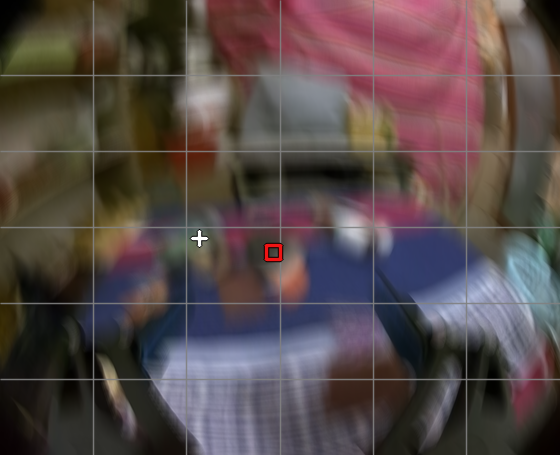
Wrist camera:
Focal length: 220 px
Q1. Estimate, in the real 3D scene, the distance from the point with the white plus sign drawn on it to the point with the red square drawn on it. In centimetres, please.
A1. About 13.2 centimetres, straight-line.

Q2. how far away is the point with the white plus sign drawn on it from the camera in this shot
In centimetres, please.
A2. Around 33.8 centimetres.

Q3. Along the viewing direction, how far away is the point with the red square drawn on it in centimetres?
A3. Roughly 29.5 centimetres.

